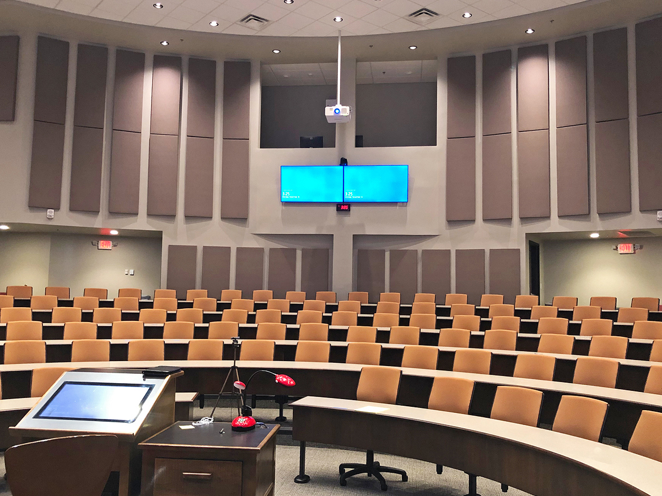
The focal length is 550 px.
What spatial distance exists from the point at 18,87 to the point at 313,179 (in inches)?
262

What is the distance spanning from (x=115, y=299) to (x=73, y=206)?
3.18m

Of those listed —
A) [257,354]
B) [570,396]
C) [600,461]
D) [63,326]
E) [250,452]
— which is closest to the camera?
[250,452]

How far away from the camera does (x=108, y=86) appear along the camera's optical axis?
12.7 meters

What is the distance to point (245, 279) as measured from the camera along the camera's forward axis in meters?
13.0

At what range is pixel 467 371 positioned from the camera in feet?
18.9

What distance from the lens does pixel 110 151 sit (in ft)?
41.3

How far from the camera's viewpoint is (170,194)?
12.8 metres

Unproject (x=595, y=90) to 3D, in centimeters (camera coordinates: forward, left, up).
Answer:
(1135, -549, 328)

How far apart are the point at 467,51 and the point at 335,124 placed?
11.6ft

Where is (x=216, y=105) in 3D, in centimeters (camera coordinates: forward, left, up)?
(1326, 275, 343)

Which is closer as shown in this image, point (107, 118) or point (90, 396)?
point (90, 396)

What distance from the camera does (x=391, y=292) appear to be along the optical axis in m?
12.7

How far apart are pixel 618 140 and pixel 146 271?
11.3 m

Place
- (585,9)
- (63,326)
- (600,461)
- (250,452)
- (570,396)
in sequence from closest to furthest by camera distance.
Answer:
(250,452)
(600,461)
(570,396)
(63,326)
(585,9)

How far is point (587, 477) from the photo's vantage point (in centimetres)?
311

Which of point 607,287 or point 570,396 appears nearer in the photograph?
point 570,396

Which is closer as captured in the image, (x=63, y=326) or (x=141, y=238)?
(x=63, y=326)

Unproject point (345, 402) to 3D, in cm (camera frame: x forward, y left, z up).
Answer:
(480, -13, -135)

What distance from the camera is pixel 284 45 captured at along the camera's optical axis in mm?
12539

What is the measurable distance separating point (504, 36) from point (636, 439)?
10.3 metres

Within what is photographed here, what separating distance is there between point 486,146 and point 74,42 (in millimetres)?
9531

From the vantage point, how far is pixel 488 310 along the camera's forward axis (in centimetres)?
1075
